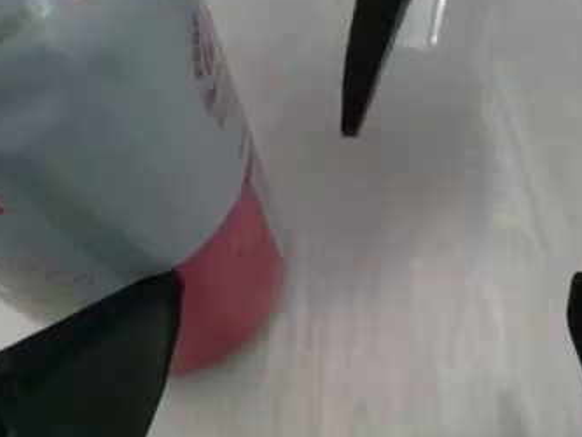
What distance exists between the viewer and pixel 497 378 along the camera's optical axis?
14.8 centimetres

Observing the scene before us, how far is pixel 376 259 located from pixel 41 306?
9.6 centimetres

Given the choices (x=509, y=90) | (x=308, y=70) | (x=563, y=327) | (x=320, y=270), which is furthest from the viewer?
(x=308, y=70)

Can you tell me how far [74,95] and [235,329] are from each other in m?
0.09

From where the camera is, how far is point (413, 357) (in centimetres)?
15.5

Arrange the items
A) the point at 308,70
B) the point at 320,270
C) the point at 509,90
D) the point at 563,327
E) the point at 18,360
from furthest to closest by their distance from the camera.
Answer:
the point at 308,70 > the point at 509,90 > the point at 320,270 > the point at 563,327 > the point at 18,360

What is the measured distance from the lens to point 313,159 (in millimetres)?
195

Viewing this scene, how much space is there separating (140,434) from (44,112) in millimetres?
52

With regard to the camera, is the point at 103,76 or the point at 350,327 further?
the point at 350,327

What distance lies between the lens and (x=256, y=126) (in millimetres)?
207

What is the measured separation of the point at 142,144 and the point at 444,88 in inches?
5.58

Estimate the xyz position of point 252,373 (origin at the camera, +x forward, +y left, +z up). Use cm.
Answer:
(16.2, 1.1, -4.4)

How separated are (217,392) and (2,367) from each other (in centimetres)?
9.7

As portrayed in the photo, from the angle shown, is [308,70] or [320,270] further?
[308,70]

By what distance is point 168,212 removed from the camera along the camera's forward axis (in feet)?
0.33

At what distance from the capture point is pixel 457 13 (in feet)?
0.71

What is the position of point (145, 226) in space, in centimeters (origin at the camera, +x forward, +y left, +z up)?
(9.9, 2.5, -0.1)

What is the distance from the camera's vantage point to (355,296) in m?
0.17

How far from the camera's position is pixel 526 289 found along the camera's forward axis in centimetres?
15.8

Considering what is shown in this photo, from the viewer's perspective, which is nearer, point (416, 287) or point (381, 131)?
point (416, 287)

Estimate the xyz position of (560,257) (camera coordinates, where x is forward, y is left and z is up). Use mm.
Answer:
(161, -79, -12)

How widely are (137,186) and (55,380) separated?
34mm

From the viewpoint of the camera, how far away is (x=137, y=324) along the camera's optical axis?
0.291 ft
